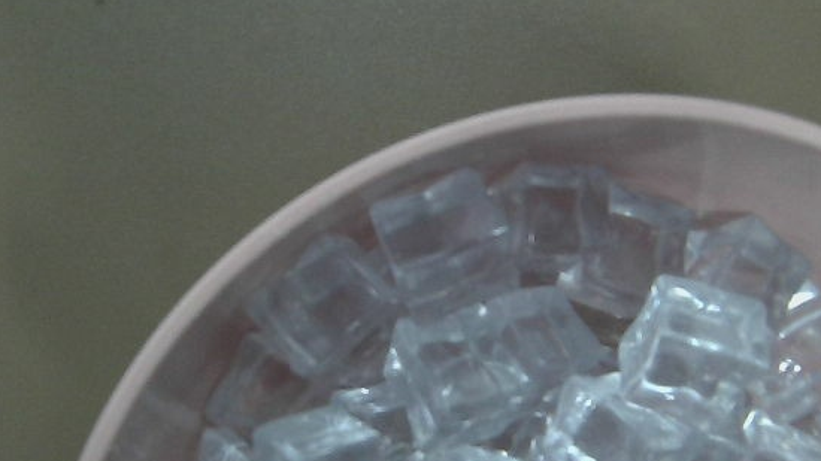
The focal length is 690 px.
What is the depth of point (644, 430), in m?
0.152
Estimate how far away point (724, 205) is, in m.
0.157
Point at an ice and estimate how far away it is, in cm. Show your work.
Position in the image: (460, 254)
Endpoints: (427, 187), (471, 303)
Span in the image = √((471 − 427)² + (303 − 187)²) = 124 px
Physical span ≈ 2.9 cm
Depth = focal length × physical span ÷ span in the image = 690 × 2.9 ÷ 124 = 16.1 cm
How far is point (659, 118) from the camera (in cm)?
13.9
